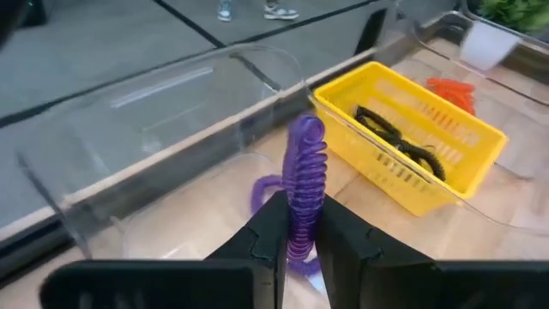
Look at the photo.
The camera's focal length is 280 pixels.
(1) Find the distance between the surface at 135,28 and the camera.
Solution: The depth is 217.8 cm.
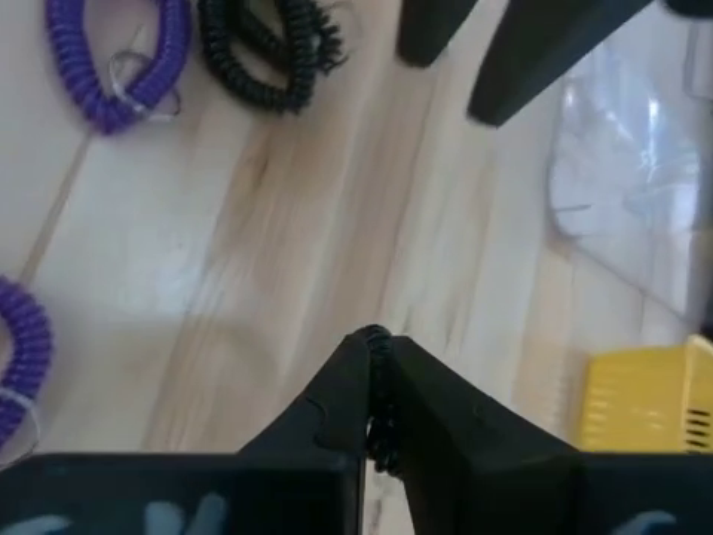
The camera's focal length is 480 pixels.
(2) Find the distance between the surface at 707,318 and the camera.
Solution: The depth is 39.8 cm.
